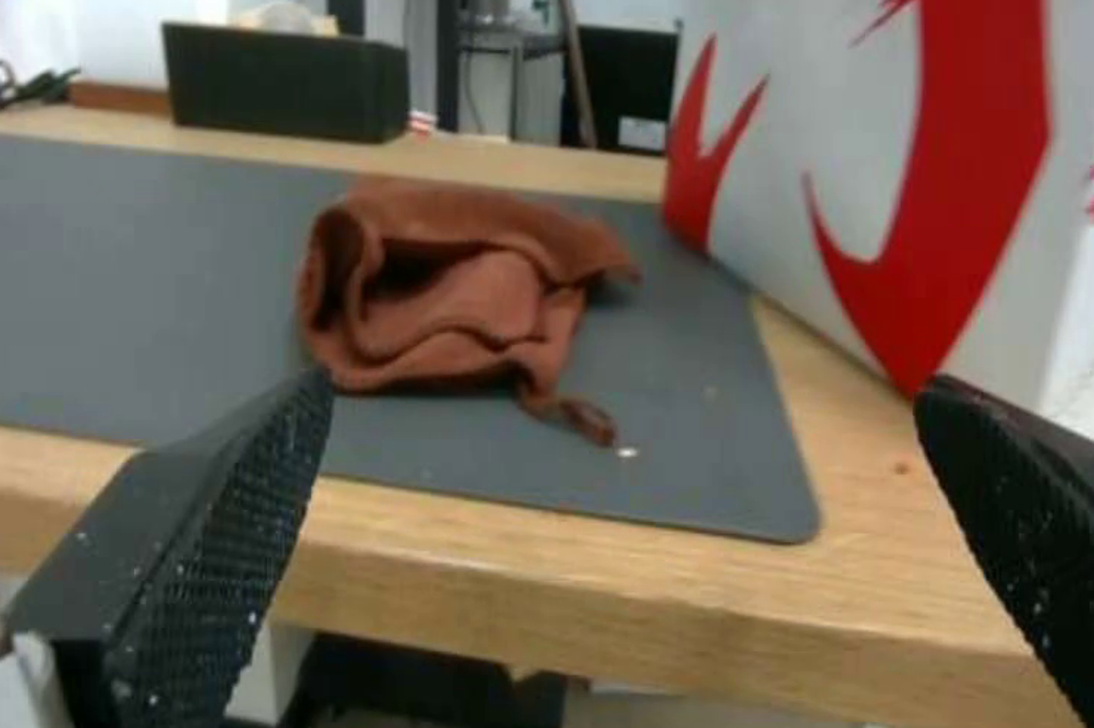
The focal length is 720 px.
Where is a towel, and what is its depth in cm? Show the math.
Pixel: (441, 299)
Edge pixels: (302, 267), (580, 324)
Span in the image = √((580 - 302)² + (324 - 267)²) = 284 px
Real span ≈ 12.1 cm
Depth = focal length · real span / span in the image = 720 · 12.1 / 284 = 30.7 cm
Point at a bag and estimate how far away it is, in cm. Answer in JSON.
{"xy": [973, 123], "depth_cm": 29.0}
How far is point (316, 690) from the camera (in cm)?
119.6
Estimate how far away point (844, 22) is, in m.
0.348
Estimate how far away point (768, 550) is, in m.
0.222
